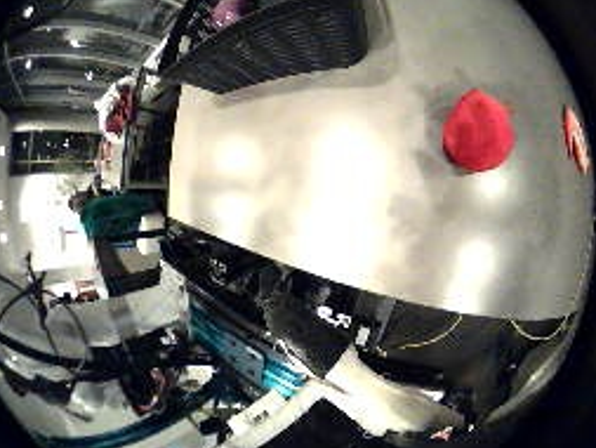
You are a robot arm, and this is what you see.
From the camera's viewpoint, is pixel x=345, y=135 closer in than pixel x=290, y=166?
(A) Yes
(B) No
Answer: A
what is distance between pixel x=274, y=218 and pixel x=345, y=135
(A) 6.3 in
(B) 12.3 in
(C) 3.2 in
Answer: A
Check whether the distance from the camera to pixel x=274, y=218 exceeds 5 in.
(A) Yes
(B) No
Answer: A
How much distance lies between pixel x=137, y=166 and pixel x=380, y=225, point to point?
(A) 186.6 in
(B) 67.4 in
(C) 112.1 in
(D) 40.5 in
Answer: C
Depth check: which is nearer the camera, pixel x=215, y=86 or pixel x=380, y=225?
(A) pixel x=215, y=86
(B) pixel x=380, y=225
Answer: B
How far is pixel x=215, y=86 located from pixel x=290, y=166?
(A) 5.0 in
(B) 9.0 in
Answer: B
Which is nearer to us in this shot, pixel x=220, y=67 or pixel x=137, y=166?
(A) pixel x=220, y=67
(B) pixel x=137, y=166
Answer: A
